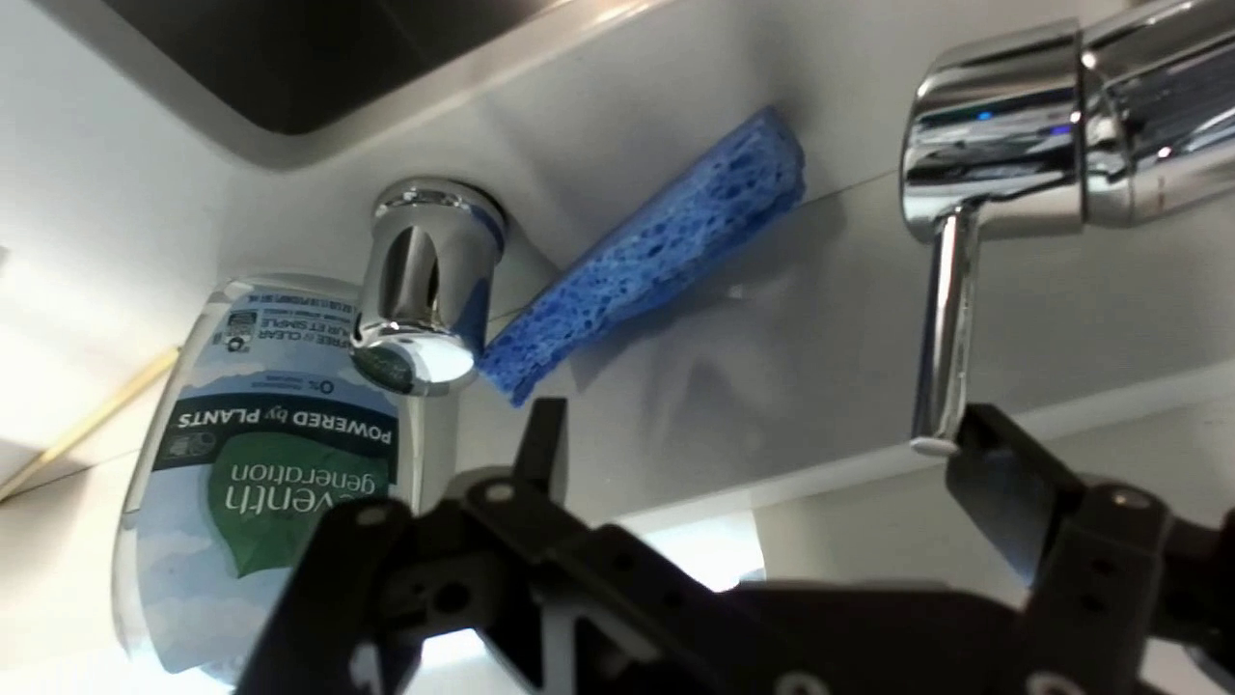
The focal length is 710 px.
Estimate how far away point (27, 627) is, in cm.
34.4
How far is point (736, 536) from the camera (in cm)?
25.3
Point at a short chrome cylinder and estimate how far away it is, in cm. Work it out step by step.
Position in the image: (433, 279)
Endpoints: (407, 396), (448, 180)
Size in pixels = √((448 − 407)² + (396 − 180)²) = 220 px
Real size ≈ 7.3 cm
Depth = focal length × real size ÷ size in pixels = 710 × 7.3 ÷ 220 = 23.6 cm
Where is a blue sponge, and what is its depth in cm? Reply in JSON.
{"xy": [656, 250], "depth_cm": 18.5}
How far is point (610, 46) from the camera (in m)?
0.20
